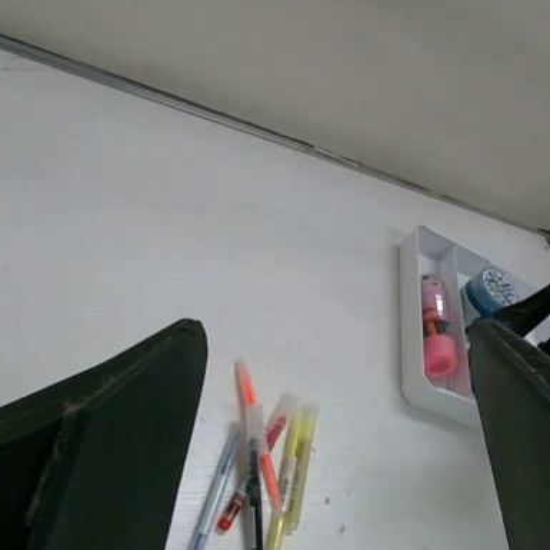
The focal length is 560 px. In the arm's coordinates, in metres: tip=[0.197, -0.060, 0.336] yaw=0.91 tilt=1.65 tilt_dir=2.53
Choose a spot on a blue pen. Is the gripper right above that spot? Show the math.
Blue pen: at (229, 456)
Going straight down, the gripper lands: below the image
Error right in the image ≈ 0.078 m
Error up in the image ≈ 0.119 m
Image right, in the arm's axes = (cos(yaw), sin(yaw)) = (cos(0.91), sin(0.91)) = (0.614, 0.790)
Image up, in the arm's axes = (-sin(yaw), cos(yaw)) = (-0.790, 0.614)
Move = error right × image right + error up × image up = 0.078 × (0.614, 0.790) + 0.119 × (-0.790, 0.614) = (-0.046, 0.135) m
Target = tip + move = (0.197, -0.060) + (-0.046, 0.135) = (0.151, 0.075) m
Length of the move = √((-0.046)² + 0.135²) = 0.143 m
Lined up (within 0.02 m)? 0.143 ≥ 0.02, so no
